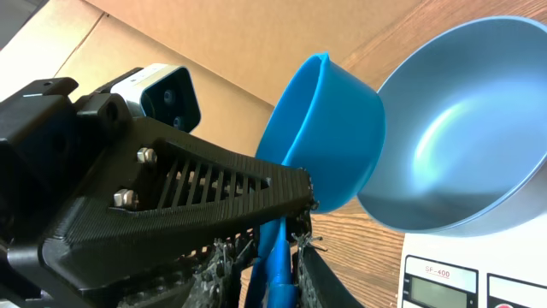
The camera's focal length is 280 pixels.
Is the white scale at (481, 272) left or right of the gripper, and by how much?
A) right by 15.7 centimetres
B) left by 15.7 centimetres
A) right by 15.7 centimetres
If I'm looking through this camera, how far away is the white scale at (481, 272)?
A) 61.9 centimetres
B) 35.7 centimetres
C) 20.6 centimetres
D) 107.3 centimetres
C) 20.6 centimetres
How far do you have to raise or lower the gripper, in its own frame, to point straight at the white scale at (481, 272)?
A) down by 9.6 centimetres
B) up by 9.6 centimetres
A) down by 9.6 centimetres
